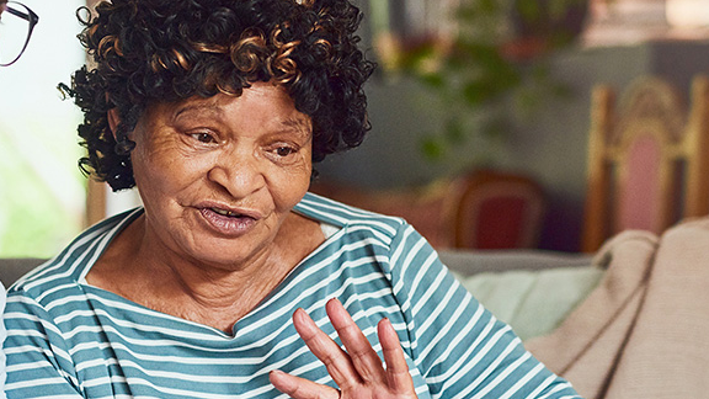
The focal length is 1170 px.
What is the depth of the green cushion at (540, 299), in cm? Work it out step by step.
Endpoints: (460, 282), (603, 273)
Actual span ≈ 23.8 cm
Span in pixels = sqrt((603 - 460)^2 + (282 - 273)^2) = 143 px
Depth = focal length * actual span / span in pixels = 1170 * 23.8 / 143 = 194.7 cm
